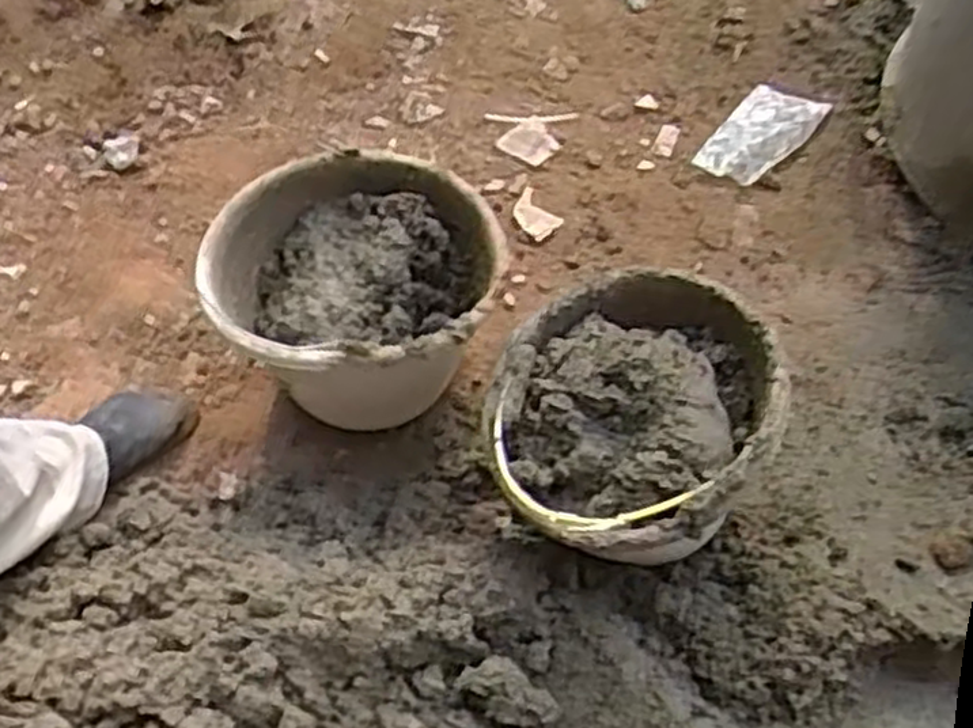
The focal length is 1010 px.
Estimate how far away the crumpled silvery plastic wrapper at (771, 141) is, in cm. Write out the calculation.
Edge pixels: (691, 163), (833, 106)
Actual size ~ 20.1 cm
Size in the image = sqrt((833 - 691)**2 + (163 - 106)**2) = 153 px
Depth = focal length * actual size / size in the image = 1010 * 20.1 / 153 = 132.7 cm
